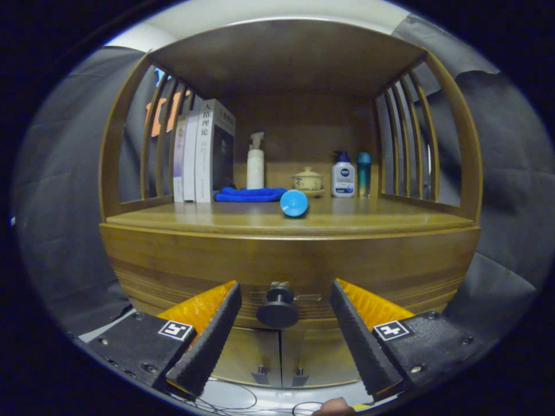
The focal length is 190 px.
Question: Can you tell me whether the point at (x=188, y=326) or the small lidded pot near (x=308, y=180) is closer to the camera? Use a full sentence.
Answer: For the point at (x=188, y=326) versus the small lidded pot near (x=308, y=180), closer to the camera is the point at (x=188, y=326).

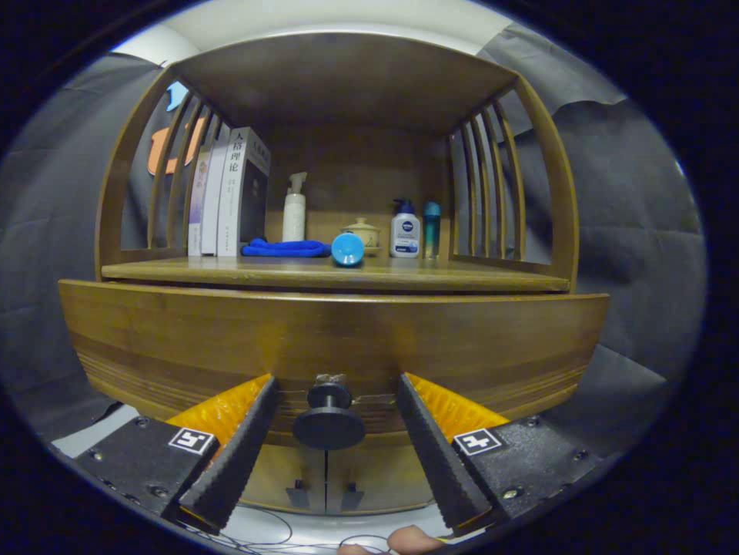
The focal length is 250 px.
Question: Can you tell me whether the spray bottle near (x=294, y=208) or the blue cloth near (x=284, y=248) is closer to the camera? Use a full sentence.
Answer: For the spray bottle near (x=294, y=208) versus the blue cloth near (x=284, y=248), closer to the camera is the blue cloth.

